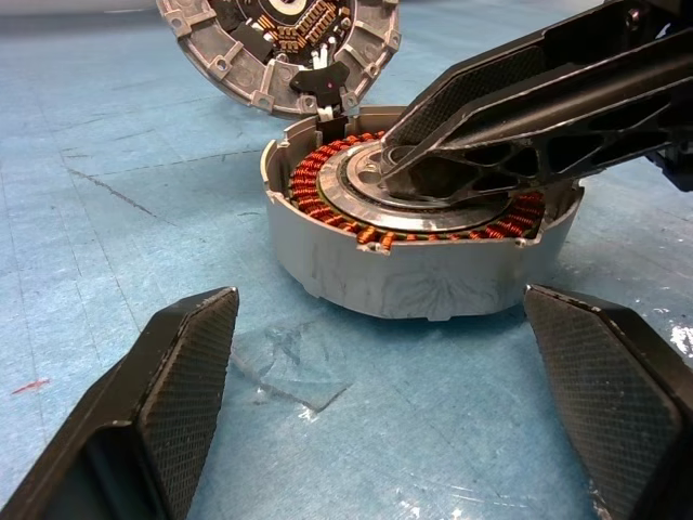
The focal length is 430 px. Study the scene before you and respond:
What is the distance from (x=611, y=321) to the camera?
7.4 cm

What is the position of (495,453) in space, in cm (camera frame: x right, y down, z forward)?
(3.3, 4.2, 9.5)

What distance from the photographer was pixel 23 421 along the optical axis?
0.322 ft

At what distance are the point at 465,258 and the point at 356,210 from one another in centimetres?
3.5

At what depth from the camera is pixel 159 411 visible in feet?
0.21

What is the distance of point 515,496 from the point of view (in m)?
0.09

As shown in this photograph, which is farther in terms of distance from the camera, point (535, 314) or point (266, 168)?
point (266, 168)

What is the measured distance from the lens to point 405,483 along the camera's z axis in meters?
0.09

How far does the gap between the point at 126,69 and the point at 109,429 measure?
35.2cm

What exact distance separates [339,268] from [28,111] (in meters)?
0.26

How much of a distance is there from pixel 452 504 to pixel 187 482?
52mm

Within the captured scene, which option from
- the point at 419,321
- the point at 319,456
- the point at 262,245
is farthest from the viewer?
the point at 262,245

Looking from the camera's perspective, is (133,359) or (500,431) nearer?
(133,359)

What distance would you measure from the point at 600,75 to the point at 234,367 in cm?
11.2

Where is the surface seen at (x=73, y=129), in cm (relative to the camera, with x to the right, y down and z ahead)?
(-15.3, -7.5, 23.3)

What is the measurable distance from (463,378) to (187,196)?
5.25 inches

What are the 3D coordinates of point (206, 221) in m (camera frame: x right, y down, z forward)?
(-0.055, -0.017, 0.165)

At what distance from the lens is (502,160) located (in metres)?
0.10

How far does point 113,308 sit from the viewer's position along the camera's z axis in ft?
0.42

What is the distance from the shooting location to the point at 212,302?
0.09 m

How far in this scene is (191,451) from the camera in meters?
0.08

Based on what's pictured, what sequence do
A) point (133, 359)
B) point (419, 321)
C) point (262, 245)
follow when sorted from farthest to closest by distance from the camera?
1. point (262, 245)
2. point (419, 321)
3. point (133, 359)

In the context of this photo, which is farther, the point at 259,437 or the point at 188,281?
the point at 188,281
